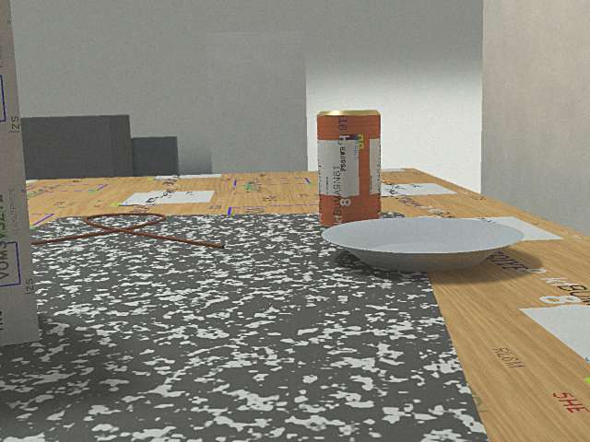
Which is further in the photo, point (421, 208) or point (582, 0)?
point (582, 0)

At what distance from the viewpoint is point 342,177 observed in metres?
0.72

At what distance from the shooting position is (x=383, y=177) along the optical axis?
4.125 ft

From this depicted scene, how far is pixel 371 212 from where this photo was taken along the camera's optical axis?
28.98 inches

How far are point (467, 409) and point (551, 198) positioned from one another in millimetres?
865

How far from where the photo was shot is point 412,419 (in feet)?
0.97

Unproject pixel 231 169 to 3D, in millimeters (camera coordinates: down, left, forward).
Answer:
(-210, 259, 2942)

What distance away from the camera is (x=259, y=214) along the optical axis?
2.841 ft

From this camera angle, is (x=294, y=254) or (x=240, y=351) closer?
(x=240, y=351)

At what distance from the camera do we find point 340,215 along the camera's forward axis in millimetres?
731

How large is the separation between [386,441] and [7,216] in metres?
0.24

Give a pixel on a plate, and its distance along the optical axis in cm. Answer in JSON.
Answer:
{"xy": [422, 241], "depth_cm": 64.5}

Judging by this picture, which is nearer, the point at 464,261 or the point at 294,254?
the point at 464,261

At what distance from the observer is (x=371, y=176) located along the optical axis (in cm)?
73.1

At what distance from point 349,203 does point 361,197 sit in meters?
0.01

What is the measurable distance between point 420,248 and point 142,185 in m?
0.72

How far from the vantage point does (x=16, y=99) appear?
38.7 cm

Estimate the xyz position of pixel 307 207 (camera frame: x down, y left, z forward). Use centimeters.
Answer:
(-1.7, -1.6, 91.5)
